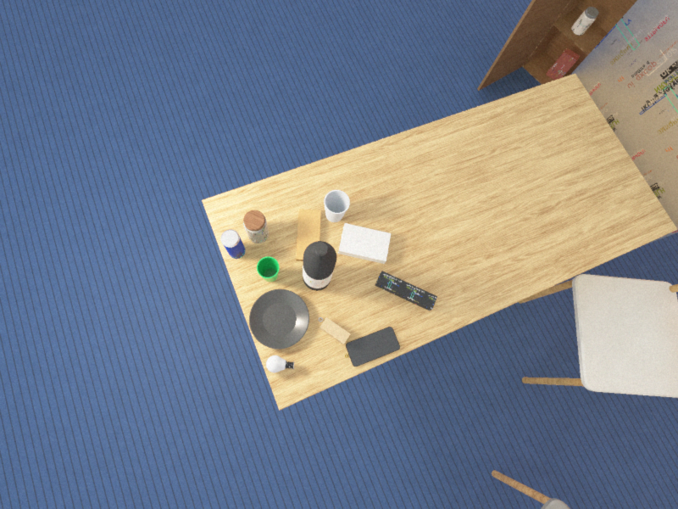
depth of the box at column 406, row 291 ... 1.3 m.
est. distance the box at column 406, row 291 to the bulb at column 278, row 364 ... 0.4 m.
the plate at column 279, row 319 z distance from camera ... 1.2 m.
camera range to the bulb at column 278, row 364 ... 1.2 m.
direct distance the plate at column 279, row 319–the point at column 635, row 308 ... 1.4 m.
the point at column 380, row 152 vs the point at column 196, row 226 nearer camera ... The point at column 380, row 152.
